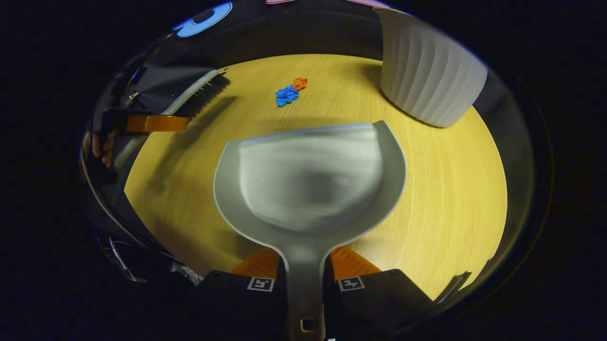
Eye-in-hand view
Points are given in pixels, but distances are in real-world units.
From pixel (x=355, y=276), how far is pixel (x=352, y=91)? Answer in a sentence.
It comes to 30.8 cm.
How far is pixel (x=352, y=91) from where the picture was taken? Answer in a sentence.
That's 23.8 cm.
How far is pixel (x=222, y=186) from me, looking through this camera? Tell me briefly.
Somewhere near 15.5 cm.
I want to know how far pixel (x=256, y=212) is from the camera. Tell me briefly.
Around 16.4 cm.
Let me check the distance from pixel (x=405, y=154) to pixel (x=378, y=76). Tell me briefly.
Roughly 26.0 cm.
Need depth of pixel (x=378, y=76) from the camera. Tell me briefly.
About 26.2 cm from the camera.
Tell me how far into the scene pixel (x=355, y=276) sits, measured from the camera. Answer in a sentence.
It's 6.6 cm away.
